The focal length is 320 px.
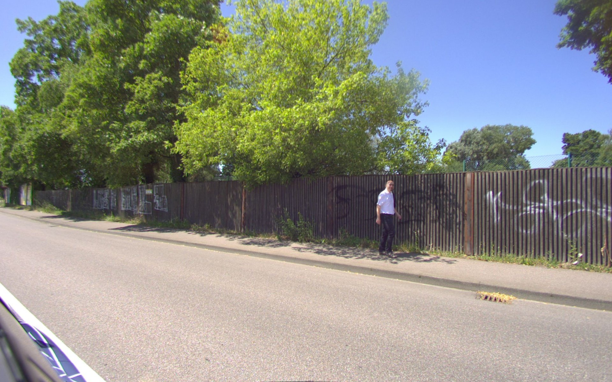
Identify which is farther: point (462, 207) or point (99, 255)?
point (99, 255)

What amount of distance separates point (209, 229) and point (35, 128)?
45.3ft

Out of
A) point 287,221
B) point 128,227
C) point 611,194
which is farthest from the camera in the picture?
point 128,227

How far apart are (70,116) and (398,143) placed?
13.8m

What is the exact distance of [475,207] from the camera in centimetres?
778

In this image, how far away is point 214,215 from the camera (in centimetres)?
1349

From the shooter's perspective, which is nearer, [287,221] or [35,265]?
[35,265]

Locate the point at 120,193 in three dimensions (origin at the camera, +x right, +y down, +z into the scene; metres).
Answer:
(-10.56, 0.17, 18.63)

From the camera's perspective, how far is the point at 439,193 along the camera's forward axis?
8260 mm

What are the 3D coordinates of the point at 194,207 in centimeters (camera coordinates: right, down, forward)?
(-477, 75, 1422)

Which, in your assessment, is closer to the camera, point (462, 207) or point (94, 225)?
point (462, 207)

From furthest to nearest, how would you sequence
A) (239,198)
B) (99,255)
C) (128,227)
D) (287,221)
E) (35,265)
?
1. (128,227)
2. (239,198)
3. (287,221)
4. (99,255)
5. (35,265)

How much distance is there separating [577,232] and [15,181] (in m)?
42.2

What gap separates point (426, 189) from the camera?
8479mm

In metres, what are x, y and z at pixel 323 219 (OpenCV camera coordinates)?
(0.70, 0.94, 10.32)

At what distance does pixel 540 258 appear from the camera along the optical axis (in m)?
6.88

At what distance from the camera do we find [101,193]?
2080cm

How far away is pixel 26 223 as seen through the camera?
19.8 m

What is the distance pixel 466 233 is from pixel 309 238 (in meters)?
4.54

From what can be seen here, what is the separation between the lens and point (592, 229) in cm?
651

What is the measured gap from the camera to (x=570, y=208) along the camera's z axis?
264 inches

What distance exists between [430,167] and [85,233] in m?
14.6

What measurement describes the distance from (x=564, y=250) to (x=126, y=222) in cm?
1829
